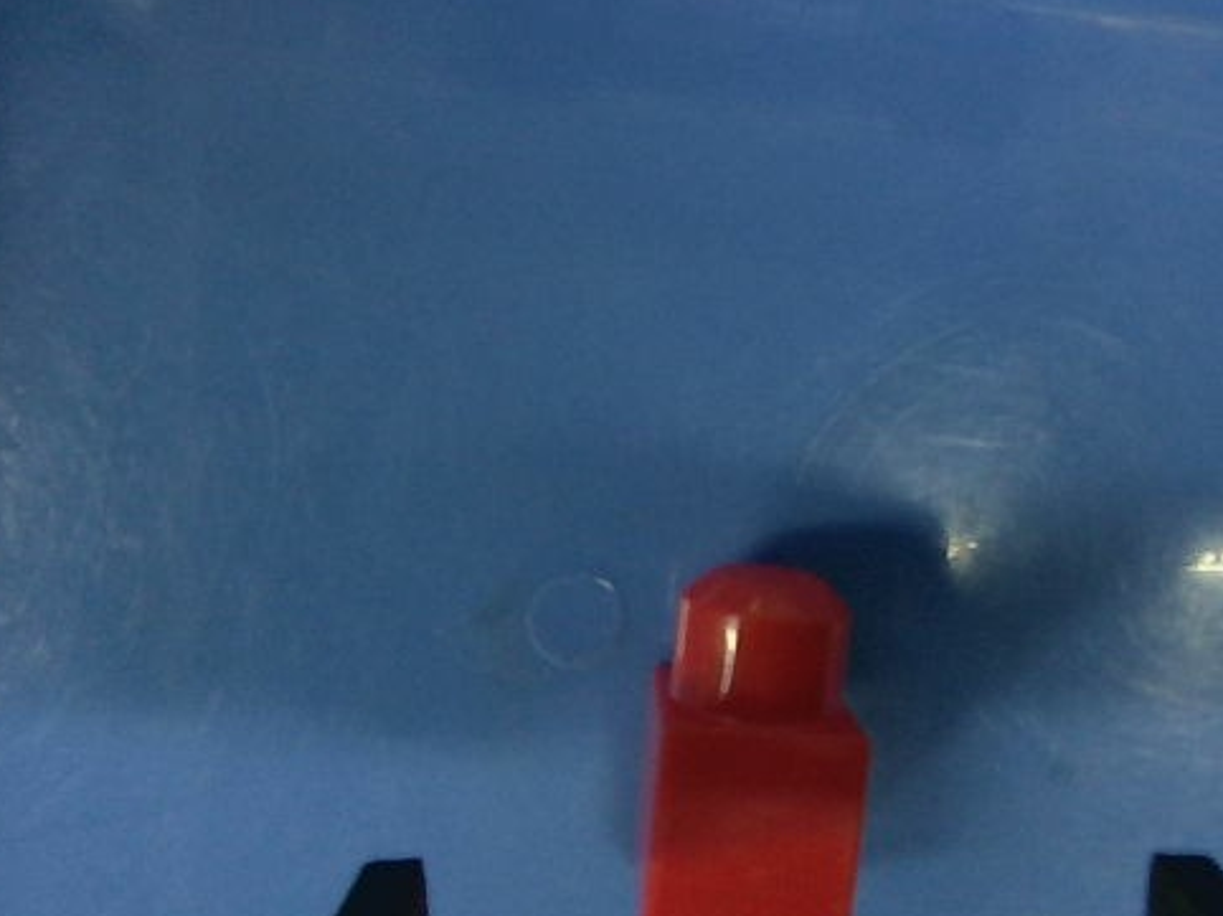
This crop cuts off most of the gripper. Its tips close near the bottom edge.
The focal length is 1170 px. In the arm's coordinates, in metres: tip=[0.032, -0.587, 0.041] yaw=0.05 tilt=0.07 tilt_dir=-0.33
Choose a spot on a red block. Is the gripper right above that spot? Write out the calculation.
Red block: pixel (754, 792)
Where the gripper would land: (781, 835)
Error right in the image ≈ -0.004 m
Error up in the image ≈ 0.007 m
Image right, in the arm's axes = (cos(yaw), sin(yaw)) = (cos(0.05), sin(0.05)) = (0.999, 0.050)
Image up, in the arm's axes = (-sin(yaw), cos(yaw)) = (-0.050, 0.999)
Move = error right × image right + error up × image up = -0.004 × (0.999, 0.050) + 0.007 × (-0.050, 0.999) = (-0.004, 0.007) m
New position = tip + move = (0.032, -0.587) + (-0.004, 0.007) = (0.028, -0.580) m
Length of the move = √((-0.004)² + 0.007²) = 0.008 m
Lined up (within 0.02 m)? 0.008 < 0.02, so yes
